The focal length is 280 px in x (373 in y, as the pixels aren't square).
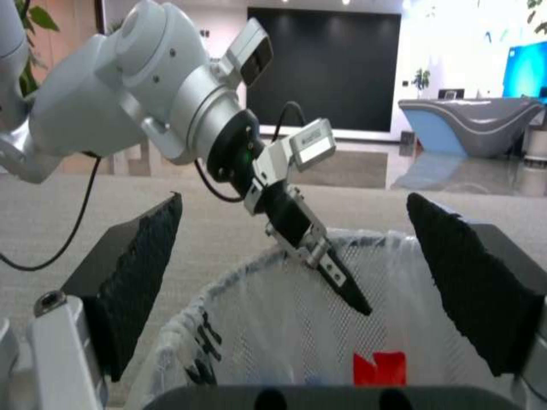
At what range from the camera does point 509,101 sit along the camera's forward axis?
13.832ft

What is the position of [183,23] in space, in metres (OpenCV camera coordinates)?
(-0.095, -0.143, 0.289)

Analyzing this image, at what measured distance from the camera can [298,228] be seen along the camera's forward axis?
25.8 cm

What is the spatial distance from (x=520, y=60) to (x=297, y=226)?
6.053 meters

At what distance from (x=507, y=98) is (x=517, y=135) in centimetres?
50.0

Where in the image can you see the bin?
[273, 324]

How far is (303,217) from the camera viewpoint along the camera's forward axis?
26.0 centimetres

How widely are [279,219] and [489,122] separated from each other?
5423mm

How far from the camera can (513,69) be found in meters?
4.529

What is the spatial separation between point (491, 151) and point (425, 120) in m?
1.104

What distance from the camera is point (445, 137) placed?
4.669m

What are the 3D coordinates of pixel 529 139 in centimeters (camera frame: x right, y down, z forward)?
(393.8, -74.7, 419.2)

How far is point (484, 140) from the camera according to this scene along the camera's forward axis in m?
4.411

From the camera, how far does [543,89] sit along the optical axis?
419.8 centimetres

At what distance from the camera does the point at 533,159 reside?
410.5 centimetres
